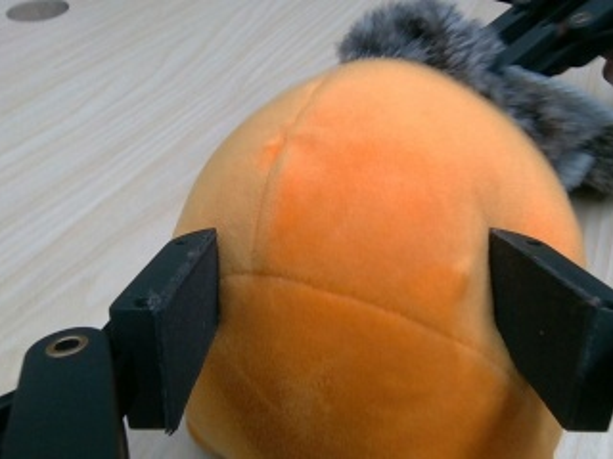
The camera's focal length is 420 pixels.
> Point to the ball. Don't guess: give "skip" if it isn't shown.
(368, 220)
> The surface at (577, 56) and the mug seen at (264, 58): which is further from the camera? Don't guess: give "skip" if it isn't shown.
skip
